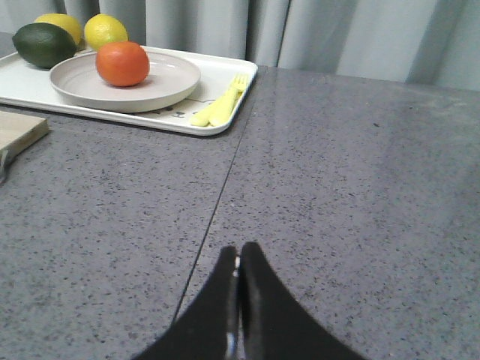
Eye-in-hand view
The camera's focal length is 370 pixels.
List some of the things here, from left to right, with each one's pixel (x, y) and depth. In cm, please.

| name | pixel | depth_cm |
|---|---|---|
| wooden board | [18, 132] | 37.9 |
| white tray | [22, 83] | 51.9 |
| green avocado | [43, 45] | 53.3 |
| yellow lemon | [69, 23] | 61.4 |
| yellow lemon | [101, 29] | 59.0 |
| orange tomato | [122, 64] | 49.0 |
| white plate | [170, 79] | 55.7 |
| yellow plastic fork | [217, 113] | 46.0 |

